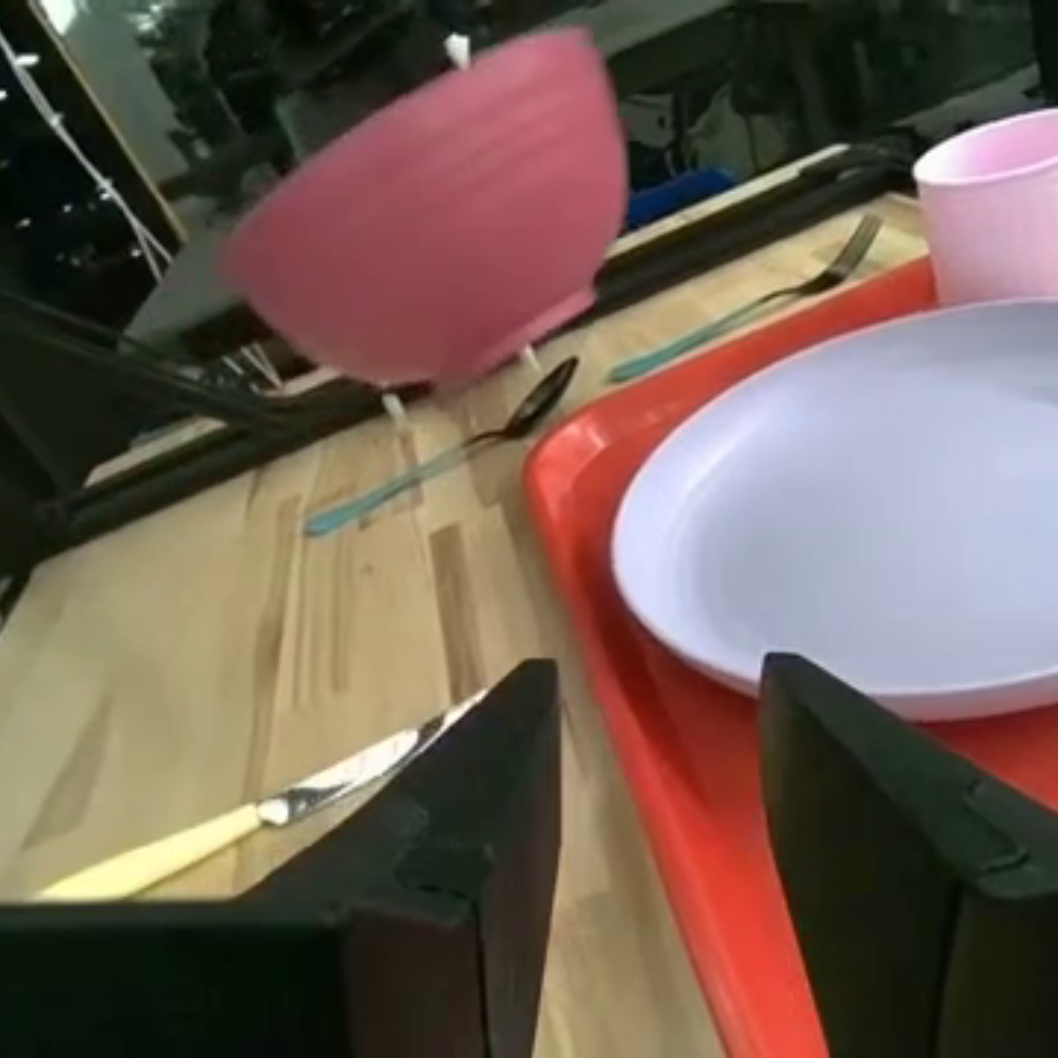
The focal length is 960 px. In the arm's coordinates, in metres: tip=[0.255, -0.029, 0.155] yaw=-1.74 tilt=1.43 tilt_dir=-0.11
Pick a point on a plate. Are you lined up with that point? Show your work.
Plate: at (974, 509)
Where the gripper would land if lowered vertically: below the image
Error right in the image ≈ 0.102 m
Error up in the image ≈ 0.248 m
Image right, in the arm's axes = (cos(yaw), sin(yaw)) = (cos(-1.74), sin(-1.74)) = (-0.168, -0.986)
Image up, in the arm's axes = (-sin(yaw), cos(yaw)) = (0.986, -0.168)
Move = error right × image right + error up × image up = 0.102 × (-0.168, -0.986) + 0.248 × (0.986, -0.168) = (0.227, -0.142) m
New position = tip + move = (0.255, -0.029) + (0.227, -0.142) = (0.482, -0.171) m
Distance to move = √(0.227² + (-0.142)²) = 0.268 m
Lined up (within 0.02 m)? 0.268 ≥ 0.02, so no
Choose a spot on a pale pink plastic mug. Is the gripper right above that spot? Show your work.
Pale pink plastic mug: at (1021, 207)
Where the gripper would land if lowered vertically: below the image
Error right in the image ≈ 0.177 m
Error up in the image ≈ 0.355 m
Image right, in the arm's axes = (cos(yaw), sin(yaw)) = (cos(-1.74), sin(-1.74)) = (-0.168, -0.986)
Image up, in the arm's axes = (-sin(yaw), cos(yaw)) = (0.986, -0.168)
Move = error right × image right + error up × image up = 0.177 × (-0.168, -0.986) + 0.355 × (0.986, -0.168) = (0.320, -0.234) m
New position = tip + move = (0.255, -0.029) + (0.320, -0.234) = (0.575, -0.263) m
Distance to move = √(0.320² + (-0.234)²) = 0.396 m
Lined up (within 0.02 m)? 0.396 ≥ 0.02, so no
